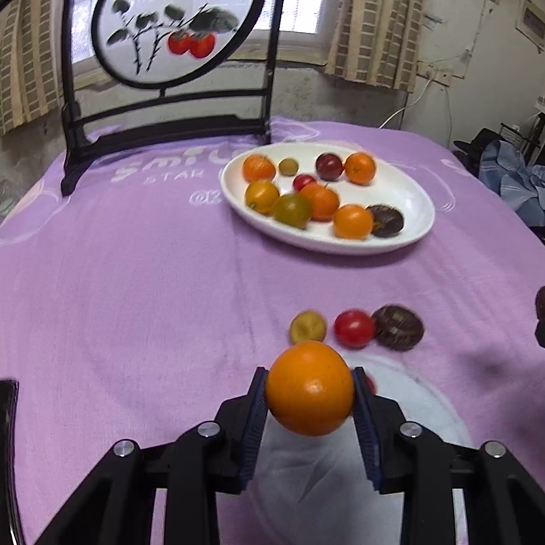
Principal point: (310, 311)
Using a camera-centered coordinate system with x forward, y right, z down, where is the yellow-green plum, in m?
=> 0.191, -0.001, 0.013
